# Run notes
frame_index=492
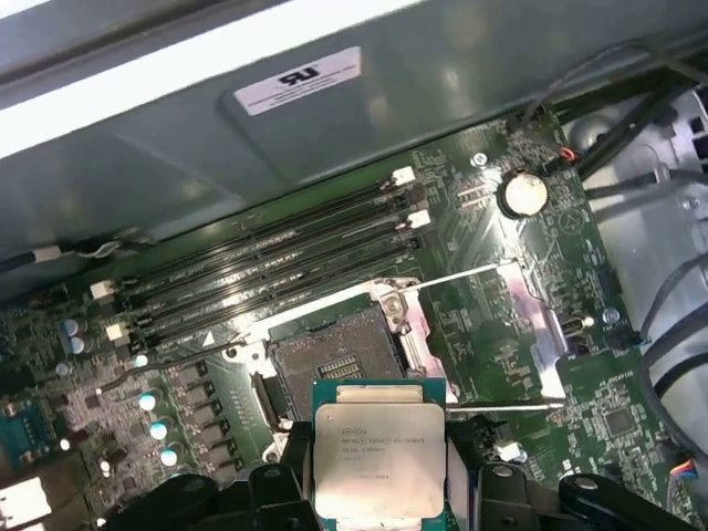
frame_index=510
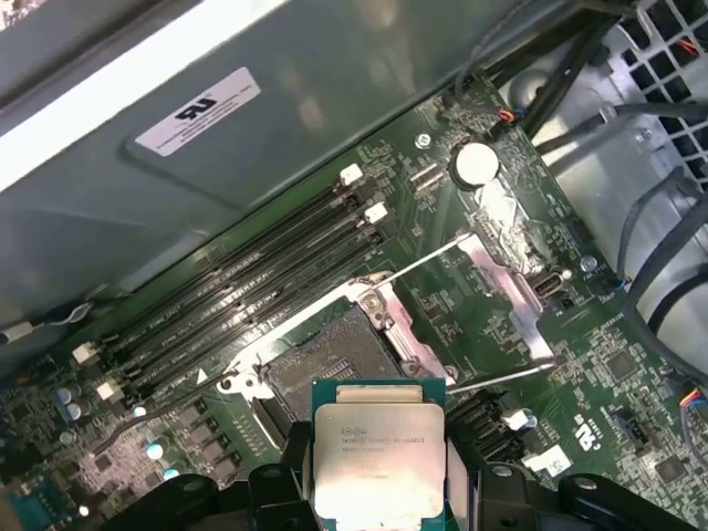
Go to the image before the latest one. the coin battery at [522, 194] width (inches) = 1.0
